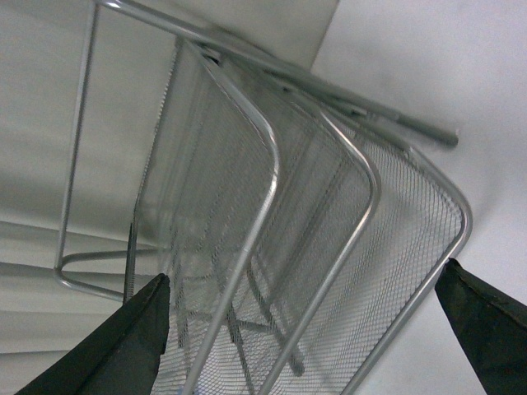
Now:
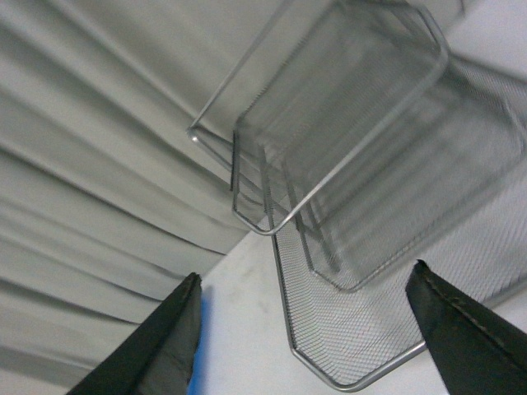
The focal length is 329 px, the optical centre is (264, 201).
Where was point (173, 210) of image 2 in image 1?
hidden
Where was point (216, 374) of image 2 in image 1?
out of view
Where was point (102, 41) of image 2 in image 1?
out of view
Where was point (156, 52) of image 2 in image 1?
out of view
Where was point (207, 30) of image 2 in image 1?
[44, 128]
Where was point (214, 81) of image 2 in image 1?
[84, 178]
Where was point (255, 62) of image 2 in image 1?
[123, 140]
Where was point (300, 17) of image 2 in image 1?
[149, 73]
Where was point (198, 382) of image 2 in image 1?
out of view
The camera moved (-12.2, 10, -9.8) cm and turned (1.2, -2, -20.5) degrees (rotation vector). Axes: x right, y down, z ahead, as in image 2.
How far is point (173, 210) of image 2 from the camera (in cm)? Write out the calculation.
Match in image 1: hidden, so can't triangulate
Estimated depth: about 68.8 cm
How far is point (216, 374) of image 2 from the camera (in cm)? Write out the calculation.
Match in image 1: out of view, so can't triangulate
Estimated depth: about 55.6 cm
